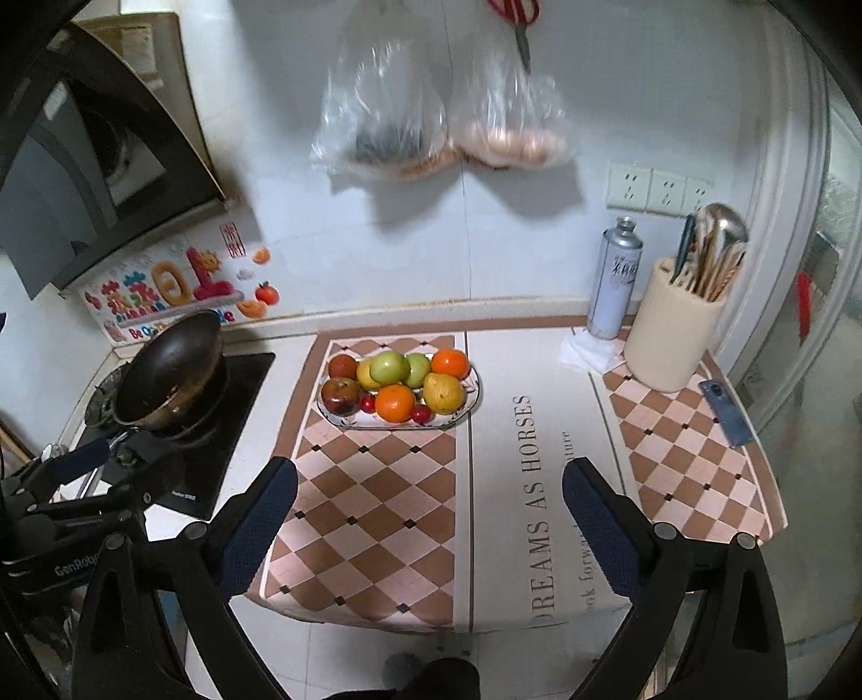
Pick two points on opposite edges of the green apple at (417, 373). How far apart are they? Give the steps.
Physical size ≈ 5.8 cm
Edge pixels: (416, 388), (419, 354)
Apparent size = √((419 − 416)² + (388 − 354)²) = 34 px
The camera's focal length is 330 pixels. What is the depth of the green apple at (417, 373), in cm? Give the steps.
Depth = focal length × physical size / apparent size = 330 × 5.8 / 34 = 56.3 cm
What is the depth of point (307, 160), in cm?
46.4
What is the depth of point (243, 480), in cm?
47.9
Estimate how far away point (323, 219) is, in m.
0.550
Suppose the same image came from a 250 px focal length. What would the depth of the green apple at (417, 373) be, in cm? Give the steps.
Depth = focal length × physical size / apparent size = 250 × 5.8 / 34 = 42.6 cm
